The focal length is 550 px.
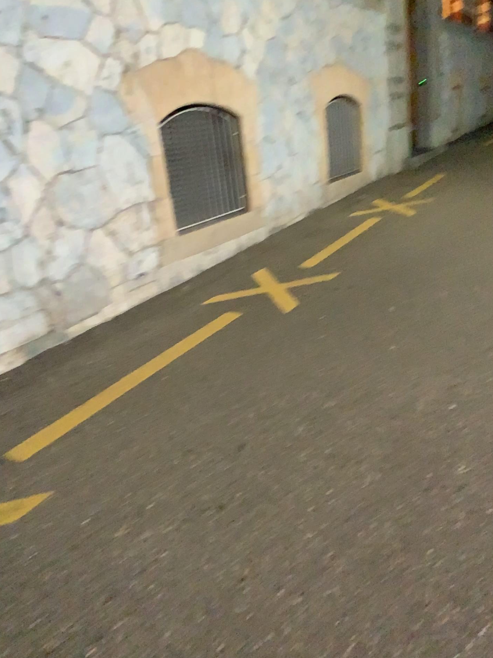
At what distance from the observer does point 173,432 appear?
2.69m

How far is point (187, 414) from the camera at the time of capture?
2848 millimetres

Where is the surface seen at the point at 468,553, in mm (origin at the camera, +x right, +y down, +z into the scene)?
(717, 722, 1792)

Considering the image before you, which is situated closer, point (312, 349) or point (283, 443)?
point (283, 443)

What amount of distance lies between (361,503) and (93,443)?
132 centimetres

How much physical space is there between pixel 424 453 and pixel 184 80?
3.78 meters

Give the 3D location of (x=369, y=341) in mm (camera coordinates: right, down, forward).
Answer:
(761, 76, 3422)

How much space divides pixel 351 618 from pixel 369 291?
2909mm

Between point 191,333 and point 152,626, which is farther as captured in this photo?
point 191,333

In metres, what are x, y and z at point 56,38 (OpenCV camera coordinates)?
(-1.28, -1.96, 3.72)

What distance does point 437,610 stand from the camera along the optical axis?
162cm

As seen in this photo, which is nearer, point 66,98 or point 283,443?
point 283,443

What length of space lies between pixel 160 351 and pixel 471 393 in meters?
1.94

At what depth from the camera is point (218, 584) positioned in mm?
1803

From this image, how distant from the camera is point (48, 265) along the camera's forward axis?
3.84 meters

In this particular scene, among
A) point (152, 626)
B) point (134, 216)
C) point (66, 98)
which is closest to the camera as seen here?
point (152, 626)

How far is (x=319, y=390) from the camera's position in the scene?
9.57 feet

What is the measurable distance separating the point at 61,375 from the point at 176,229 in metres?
1.87

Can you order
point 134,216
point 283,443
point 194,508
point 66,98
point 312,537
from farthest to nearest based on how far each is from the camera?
point 134,216, point 66,98, point 283,443, point 194,508, point 312,537

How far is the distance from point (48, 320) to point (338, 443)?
2378 mm

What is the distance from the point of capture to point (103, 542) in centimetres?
205

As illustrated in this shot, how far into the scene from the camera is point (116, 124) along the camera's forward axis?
4.27m

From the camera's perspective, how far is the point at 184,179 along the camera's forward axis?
486 centimetres
